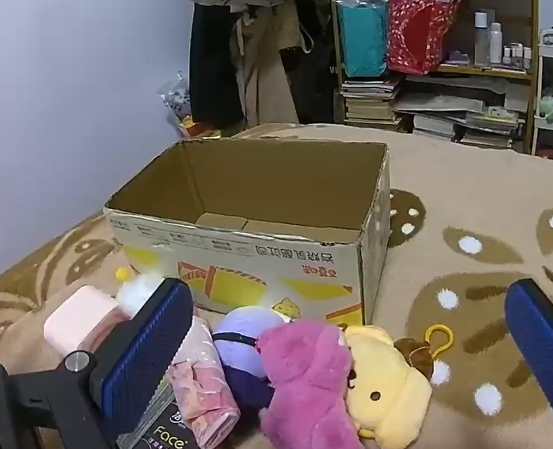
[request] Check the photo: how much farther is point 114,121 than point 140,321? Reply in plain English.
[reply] Something like 1146 millimeters.
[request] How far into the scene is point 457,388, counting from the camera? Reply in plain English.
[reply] Approximately 235 millimeters.
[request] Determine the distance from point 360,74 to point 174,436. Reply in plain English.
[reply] Looks like 1180 millimeters.
